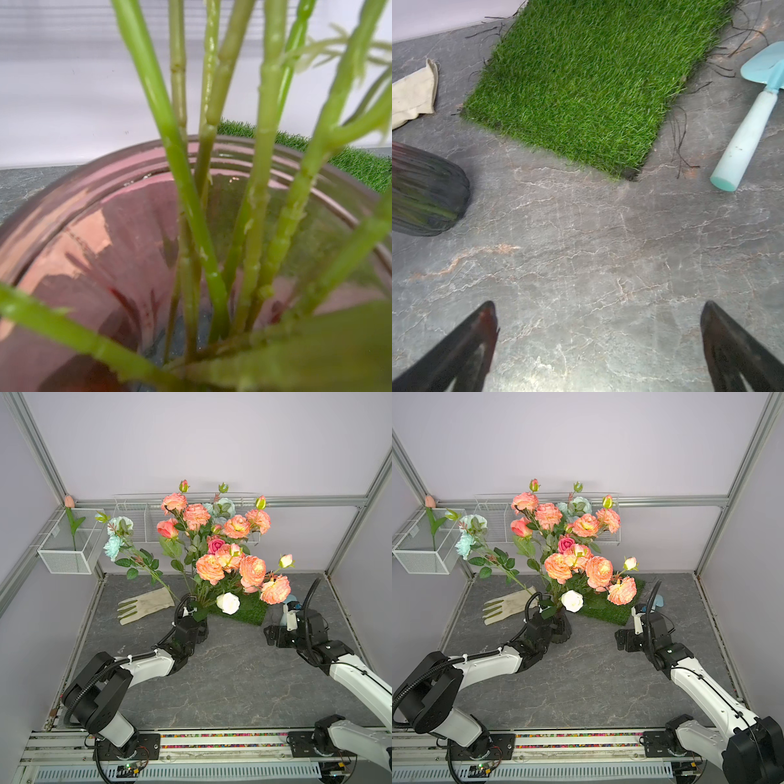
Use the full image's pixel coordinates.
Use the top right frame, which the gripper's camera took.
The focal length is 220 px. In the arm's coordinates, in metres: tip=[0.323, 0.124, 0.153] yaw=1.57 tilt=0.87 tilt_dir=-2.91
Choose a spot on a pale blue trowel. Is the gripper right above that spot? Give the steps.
Pale blue trowel: at (763, 112)
Where the gripper would land: (634, 299)
Gap right in the image: about 0.142 m
Gap up in the image: about 0.163 m
Image right, in the arm's axes = (cos(yaw), sin(yaw)) = (cos(1.57), sin(1.57)) = (0.001, 1.000)
Image up, in the arm's axes = (-sin(yaw), cos(yaw)) = (-1.000, 0.001)
Move = gap right * image right + gap up * image up = 0.142 * (0.001, 1.000) + 0.163 * (-1.000, 0.001) = (-0.163, 0.142) m
New position = tip + move = (0.323, 0.124) + (-0.163, 0.142) = (0.160, 0.266) m
Length of the move = sqrt((-0.163)^2 + 0.142^2) = 0.216 m
Lined up (within 0.02 m)? 0.216 >= 0.02, so no
